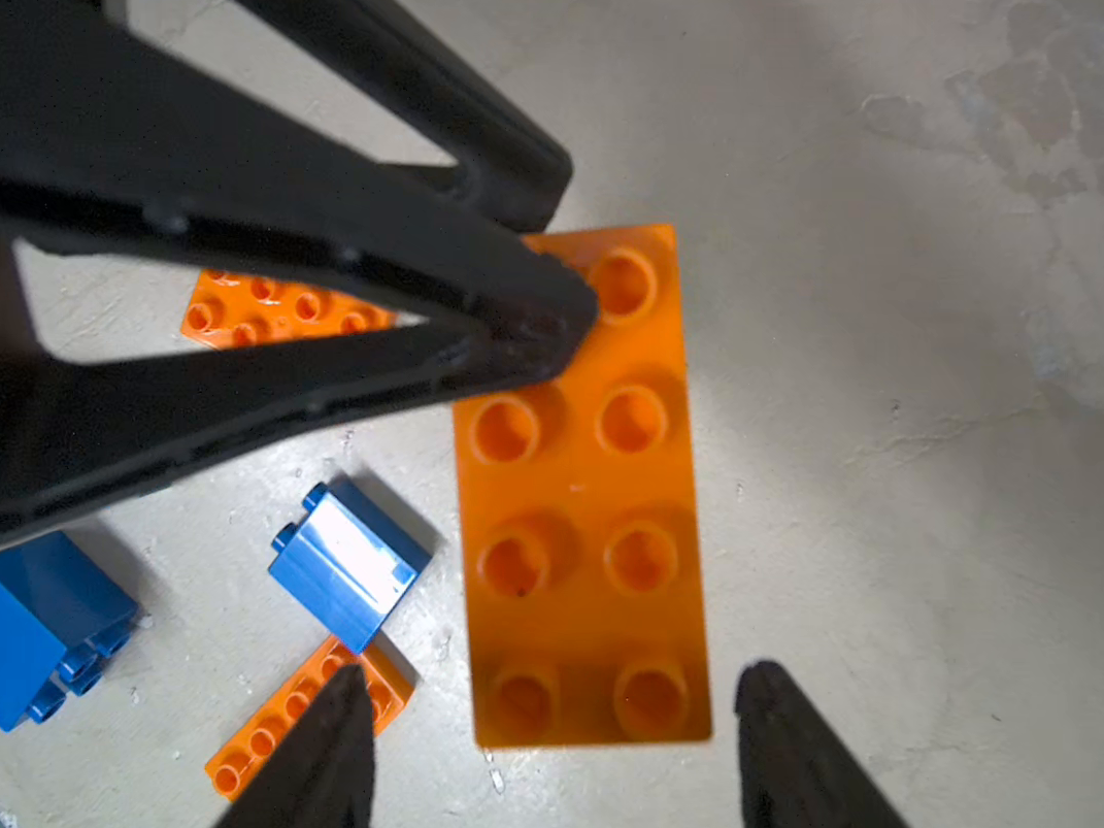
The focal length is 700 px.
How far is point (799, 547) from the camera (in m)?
0.223
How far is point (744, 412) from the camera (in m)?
0.225
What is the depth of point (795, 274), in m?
0.225
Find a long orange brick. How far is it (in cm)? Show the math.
Position in the image: (584, 499)
Opposite edges: (459, 499), (693, 482)
Size in the image = √((693 − 459)² + (499 − 482)²) = 235 px
Actual size ≈ 3.5 cm
Distance = focal length × actual size / size in the image = 700 × 3.5 / 235 = 10.4 cm
